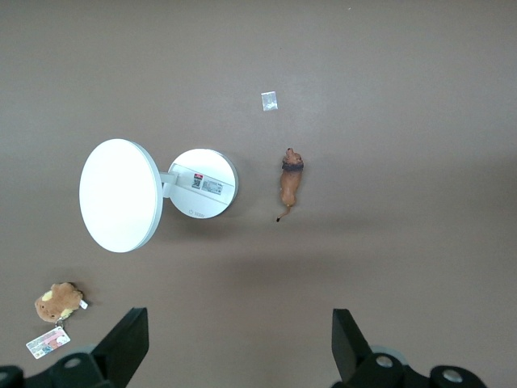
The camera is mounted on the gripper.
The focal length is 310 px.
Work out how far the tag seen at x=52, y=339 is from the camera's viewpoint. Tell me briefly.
Around 24.4 in.
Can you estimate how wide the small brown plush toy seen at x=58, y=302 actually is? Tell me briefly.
About 2.2 in across.
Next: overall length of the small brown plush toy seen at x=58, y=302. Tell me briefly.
close to 3.2 in
